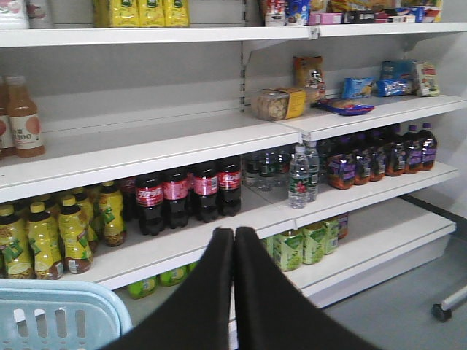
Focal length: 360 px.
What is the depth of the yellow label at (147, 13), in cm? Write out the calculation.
Actual size: about 5.8 cm
Endpoints: (139, 13), (163, 13)
Apparent size = 163 - 139 = 24 px
Distance = focal length * actual size / apparent size = 360 * 5.8 / 24 = 87.0 cm
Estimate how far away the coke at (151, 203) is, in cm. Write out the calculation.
Actual size: about 6.8 cm
Endpoints: (138, 205), (162, 203)
Apparent size = sqrt((162 - 138)^2 + (205 - 203)^2) = 24 px
Distance = focal length * actual size / apparent size = 360 * 6.8 / 24 = 102.0 cm
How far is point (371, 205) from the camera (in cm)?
179.9
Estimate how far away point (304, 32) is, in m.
0.969
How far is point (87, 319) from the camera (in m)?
0.318
